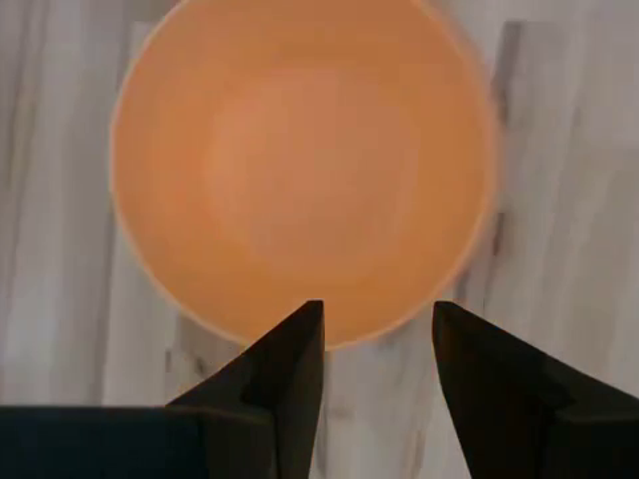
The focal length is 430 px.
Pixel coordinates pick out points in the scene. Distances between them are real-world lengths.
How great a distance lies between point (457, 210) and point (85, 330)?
10.29 inches

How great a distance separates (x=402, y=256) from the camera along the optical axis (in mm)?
237

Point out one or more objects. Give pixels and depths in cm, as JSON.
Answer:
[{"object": "orange bowl", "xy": [302, 173], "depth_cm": 25.5}]

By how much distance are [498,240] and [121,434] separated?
9.27 inches

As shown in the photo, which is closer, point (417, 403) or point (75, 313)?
point (417, 403)

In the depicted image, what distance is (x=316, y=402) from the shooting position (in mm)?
90

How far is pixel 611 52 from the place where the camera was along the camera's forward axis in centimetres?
21.7

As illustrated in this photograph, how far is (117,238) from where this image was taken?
29.3 cm

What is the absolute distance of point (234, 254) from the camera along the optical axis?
25.3 centimetres

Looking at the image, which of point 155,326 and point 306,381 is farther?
point 155,326

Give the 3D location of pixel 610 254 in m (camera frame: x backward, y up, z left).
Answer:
(-0.226, -0.008, -0.158)

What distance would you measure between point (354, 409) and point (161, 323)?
13.9cm

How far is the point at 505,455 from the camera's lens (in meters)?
0.07

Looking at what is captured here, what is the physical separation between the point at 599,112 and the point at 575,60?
0.099 feet

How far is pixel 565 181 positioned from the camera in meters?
0.23

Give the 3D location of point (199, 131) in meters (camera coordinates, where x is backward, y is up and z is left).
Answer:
(-0.240, 0.060, 0.066)

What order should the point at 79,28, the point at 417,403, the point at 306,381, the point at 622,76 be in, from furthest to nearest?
the point at 79,28
the point at 417,403
the point at 622,76
the point at 306,381

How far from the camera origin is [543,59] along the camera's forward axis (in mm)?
225
